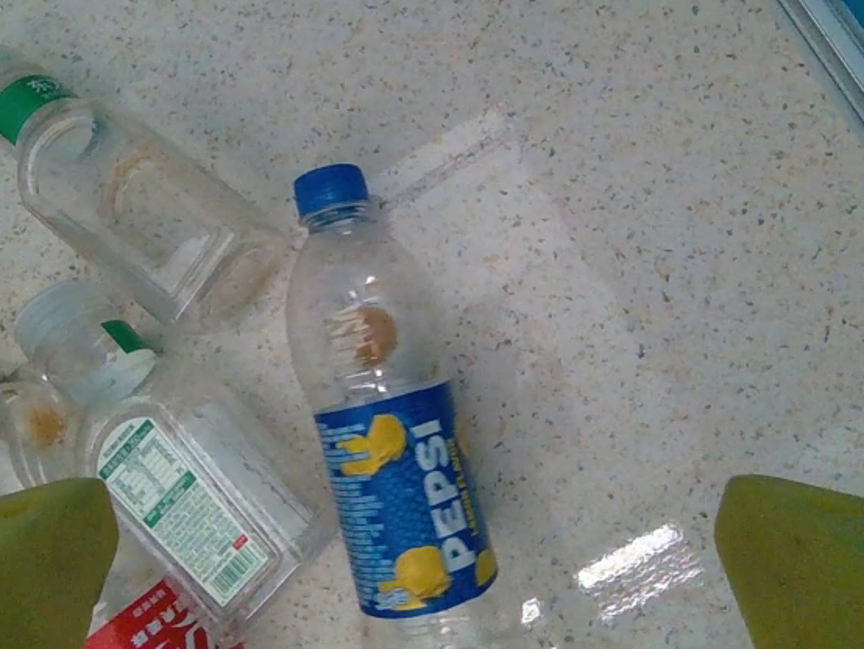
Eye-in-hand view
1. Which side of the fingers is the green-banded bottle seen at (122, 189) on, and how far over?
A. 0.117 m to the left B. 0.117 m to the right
A
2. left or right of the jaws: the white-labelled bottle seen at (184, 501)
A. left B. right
A
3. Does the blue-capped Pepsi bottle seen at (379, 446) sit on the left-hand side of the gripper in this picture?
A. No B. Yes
B
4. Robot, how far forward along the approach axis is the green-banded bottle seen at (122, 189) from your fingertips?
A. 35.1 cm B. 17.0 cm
B
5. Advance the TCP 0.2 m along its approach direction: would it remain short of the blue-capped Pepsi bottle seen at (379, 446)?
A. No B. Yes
A
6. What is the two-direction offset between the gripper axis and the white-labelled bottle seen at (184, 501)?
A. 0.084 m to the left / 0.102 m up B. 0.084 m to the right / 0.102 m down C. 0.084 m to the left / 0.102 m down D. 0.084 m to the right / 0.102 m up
C
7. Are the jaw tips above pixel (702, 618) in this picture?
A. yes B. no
A
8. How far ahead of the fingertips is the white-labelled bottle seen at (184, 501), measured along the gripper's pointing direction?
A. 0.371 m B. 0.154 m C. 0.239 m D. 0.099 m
D
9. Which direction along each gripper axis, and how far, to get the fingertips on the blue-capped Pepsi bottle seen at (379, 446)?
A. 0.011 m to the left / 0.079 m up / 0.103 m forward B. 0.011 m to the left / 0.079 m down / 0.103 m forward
B
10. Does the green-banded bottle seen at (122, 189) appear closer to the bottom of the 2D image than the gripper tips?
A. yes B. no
B
